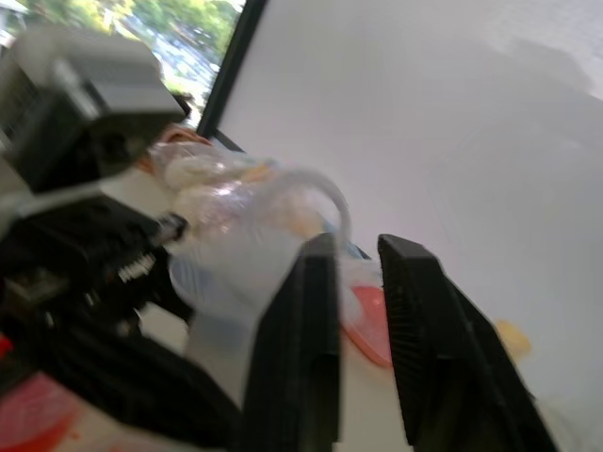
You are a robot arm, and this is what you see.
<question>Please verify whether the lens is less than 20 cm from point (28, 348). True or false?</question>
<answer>True</answer>
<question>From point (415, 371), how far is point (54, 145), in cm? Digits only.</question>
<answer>10.5</answer>
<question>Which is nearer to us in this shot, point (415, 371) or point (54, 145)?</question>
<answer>point (415, 371)</answer>
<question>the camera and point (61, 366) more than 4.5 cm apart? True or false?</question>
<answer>True</answer>
